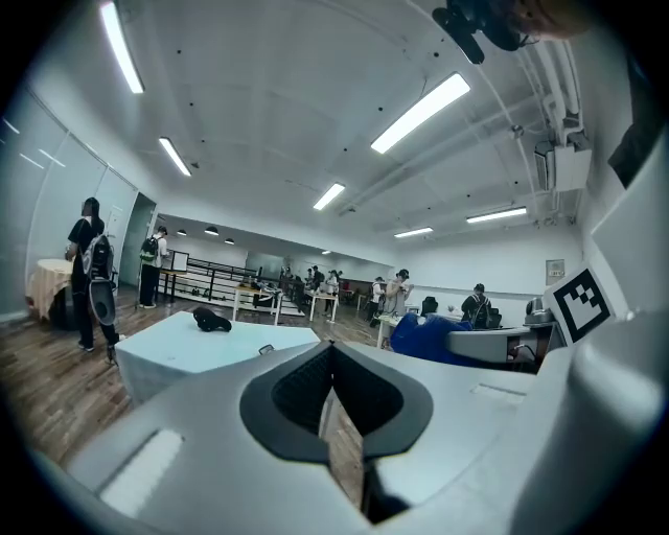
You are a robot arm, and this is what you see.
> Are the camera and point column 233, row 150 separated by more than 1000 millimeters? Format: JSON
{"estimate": true}
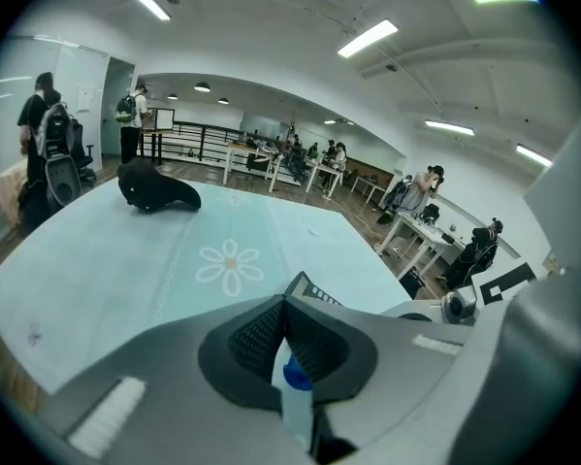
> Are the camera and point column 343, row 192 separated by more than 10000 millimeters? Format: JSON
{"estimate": false}
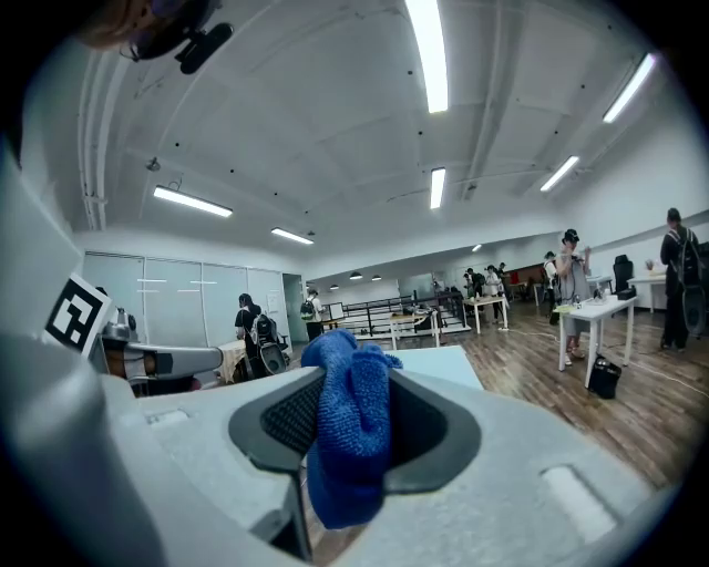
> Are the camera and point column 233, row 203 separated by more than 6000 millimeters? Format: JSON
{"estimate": false}
